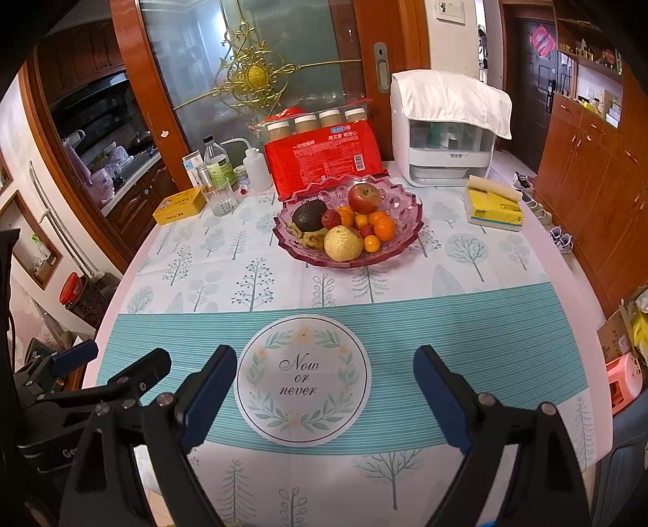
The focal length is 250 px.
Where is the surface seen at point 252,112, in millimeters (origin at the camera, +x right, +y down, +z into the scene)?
(-217, -503, 602)

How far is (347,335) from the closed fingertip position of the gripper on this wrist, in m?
0.240

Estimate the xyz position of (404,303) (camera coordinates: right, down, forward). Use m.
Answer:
(0.127, 0.039, 0.381)

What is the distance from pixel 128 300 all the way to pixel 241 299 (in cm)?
35.7

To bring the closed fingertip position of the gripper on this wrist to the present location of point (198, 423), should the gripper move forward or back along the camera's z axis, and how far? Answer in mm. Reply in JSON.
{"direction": "back", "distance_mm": 58}

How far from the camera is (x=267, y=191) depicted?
26.10 inches

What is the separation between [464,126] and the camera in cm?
42.7

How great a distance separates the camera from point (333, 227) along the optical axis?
0.416 metres

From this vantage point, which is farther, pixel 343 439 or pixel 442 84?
pixel 442 84

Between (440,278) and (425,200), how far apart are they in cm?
23.5

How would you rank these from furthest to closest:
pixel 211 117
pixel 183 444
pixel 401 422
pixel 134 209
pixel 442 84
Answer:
pixel 134 209, pixel 211 117, pixel 442 84, pixel 401 422, pixel 183 444

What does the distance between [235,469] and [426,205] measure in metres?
0.627

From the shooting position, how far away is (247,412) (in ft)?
1.002

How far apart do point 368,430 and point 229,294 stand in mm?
336

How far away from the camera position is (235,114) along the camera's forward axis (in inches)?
23.91

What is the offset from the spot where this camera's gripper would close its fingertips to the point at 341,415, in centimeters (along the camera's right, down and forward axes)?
(2.0, 14.3, 16.0)

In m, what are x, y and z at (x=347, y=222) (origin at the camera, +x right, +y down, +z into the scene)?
(0.042, -0.104, 0.449)

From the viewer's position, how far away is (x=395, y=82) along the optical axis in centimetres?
41.2

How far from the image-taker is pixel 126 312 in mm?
461

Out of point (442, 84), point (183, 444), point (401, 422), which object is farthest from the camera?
point (442, 84)

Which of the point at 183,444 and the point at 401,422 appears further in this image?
the point at 401,422

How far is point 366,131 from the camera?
53.5 centimetres

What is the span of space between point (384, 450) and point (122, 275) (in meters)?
1.620

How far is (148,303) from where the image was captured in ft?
1.535

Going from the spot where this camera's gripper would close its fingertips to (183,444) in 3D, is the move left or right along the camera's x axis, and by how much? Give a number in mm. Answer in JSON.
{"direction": "left", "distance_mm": 48}

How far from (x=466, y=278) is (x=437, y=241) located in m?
0.100
